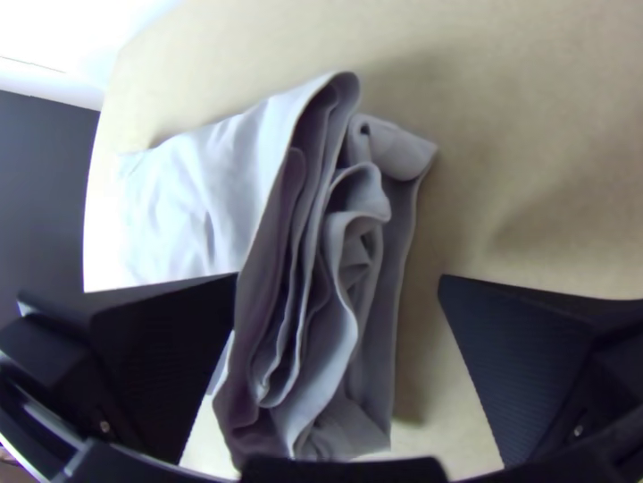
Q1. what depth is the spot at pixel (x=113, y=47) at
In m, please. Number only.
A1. 0.402

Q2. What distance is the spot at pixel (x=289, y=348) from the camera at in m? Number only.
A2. 0.119

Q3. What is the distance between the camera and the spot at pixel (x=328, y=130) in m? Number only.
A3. 0.106

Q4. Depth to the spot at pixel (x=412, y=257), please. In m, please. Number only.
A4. 0.140

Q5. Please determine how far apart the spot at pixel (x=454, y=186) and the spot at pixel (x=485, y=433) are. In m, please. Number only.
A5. 0.129

